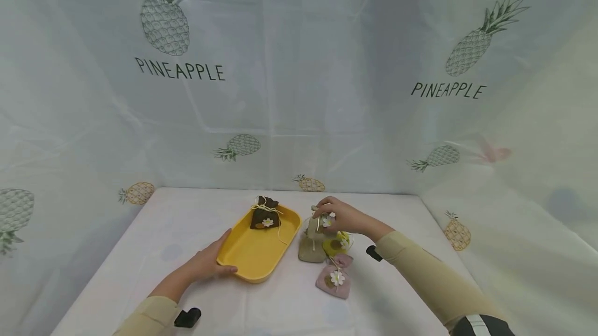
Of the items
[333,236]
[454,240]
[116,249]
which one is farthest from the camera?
[454,240]

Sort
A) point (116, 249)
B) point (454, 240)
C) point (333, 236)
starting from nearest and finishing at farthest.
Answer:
point (333, 236) → point (116, 249) → point (454, 240)

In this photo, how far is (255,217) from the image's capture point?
0.64 metres

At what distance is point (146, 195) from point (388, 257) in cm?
77.0

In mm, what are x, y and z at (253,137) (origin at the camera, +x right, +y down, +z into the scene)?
(-126, -94, 595)

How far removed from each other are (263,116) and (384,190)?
1.819ft

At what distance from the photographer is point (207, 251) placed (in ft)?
1.67

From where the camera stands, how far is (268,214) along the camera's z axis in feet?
2.07

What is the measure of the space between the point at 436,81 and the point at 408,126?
0.491ft

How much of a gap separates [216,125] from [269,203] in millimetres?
284

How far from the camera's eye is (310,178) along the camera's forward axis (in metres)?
0.76

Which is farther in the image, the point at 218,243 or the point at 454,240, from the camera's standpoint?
the point at 454,240

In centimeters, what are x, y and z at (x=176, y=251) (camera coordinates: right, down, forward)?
(-33.2, 25.2, 57.9)

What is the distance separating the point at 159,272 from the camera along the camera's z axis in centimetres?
53.5

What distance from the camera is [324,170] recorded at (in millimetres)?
733

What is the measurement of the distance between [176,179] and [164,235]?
0.717 ft

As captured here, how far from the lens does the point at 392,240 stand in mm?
396

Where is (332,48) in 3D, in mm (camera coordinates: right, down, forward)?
(71, -274, 440)

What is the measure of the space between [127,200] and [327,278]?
64.0cm

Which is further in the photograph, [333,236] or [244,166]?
[244,166]

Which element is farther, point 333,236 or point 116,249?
point 116,249

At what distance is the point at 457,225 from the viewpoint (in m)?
0.67

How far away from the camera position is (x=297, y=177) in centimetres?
74.6
